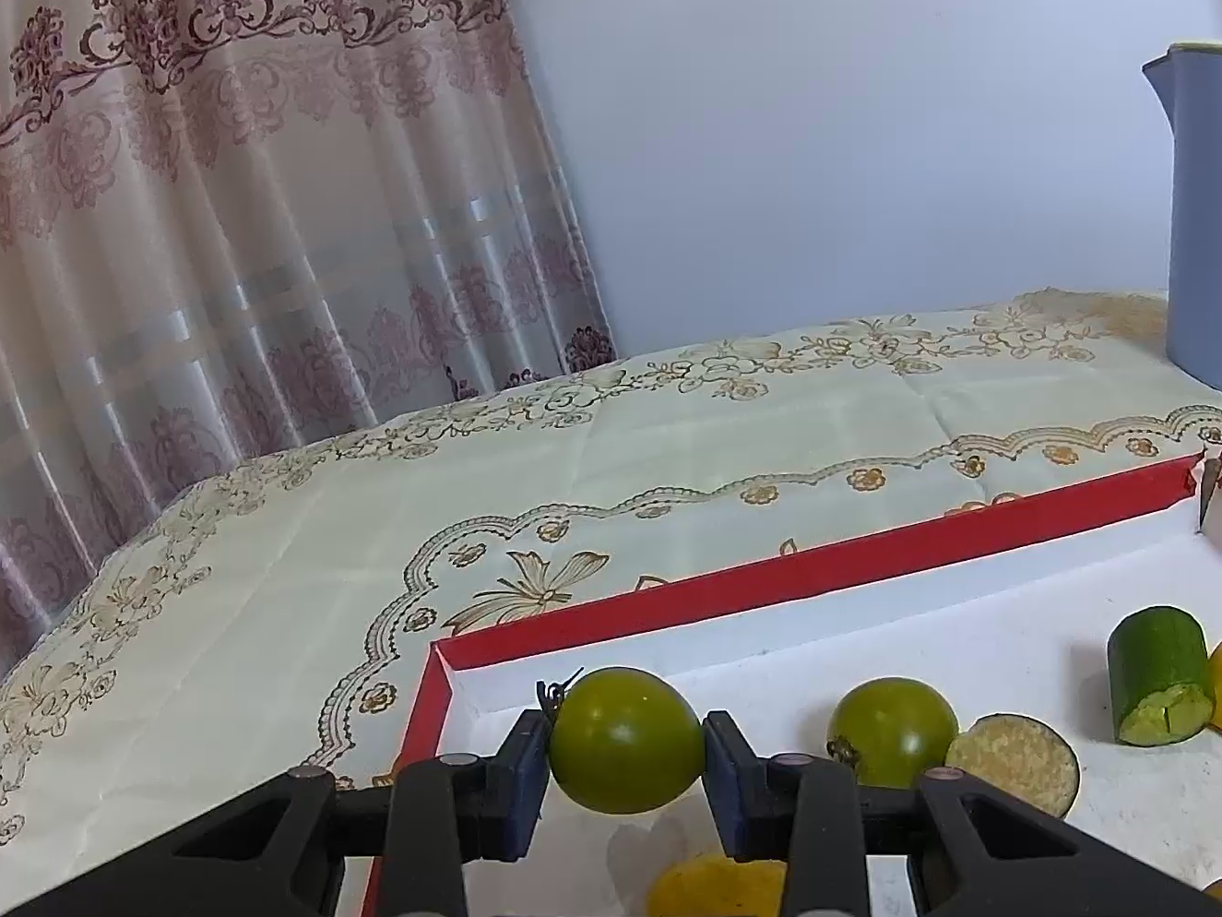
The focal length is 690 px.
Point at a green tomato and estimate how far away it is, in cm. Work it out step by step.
Position in the image: (626, 740)
Edges: (627, 668), (627, 815)
Size in the image = 815 − 668 = 147 px
True size ≈ 3.0 cm
Distance = focal length × true size ÷ size in the image = 690 × 3.0 ÷ 147 = 14.1 cm
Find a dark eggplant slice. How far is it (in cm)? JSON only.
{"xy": [1014, 764], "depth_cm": 13.4}
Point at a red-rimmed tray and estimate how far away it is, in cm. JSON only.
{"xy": [815, 561], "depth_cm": 22.1}
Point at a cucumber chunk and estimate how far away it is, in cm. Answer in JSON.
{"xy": [1158, 675], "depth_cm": 14.3}
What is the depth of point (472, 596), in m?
0.318
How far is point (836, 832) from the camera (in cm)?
7.7
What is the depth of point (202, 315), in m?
0.684
